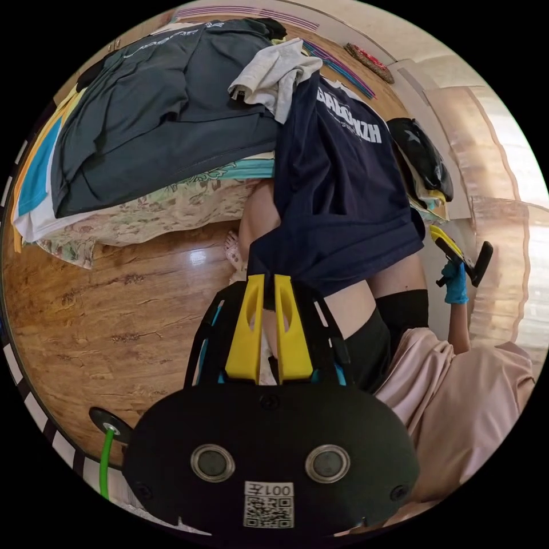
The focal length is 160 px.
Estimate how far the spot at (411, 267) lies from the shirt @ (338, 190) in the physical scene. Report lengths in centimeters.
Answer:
Somewhere around 27.5 centimeters.
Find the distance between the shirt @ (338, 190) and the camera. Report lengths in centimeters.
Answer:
Around 24.6 centimeters.
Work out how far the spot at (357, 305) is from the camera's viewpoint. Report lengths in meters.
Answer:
Maybe 0.228 meters.
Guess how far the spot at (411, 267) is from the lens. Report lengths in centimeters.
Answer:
About 32.0 centimeters.
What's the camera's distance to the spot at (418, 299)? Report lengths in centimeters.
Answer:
30.2 centimeters or so.
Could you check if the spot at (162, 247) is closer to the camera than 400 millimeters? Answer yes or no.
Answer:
No
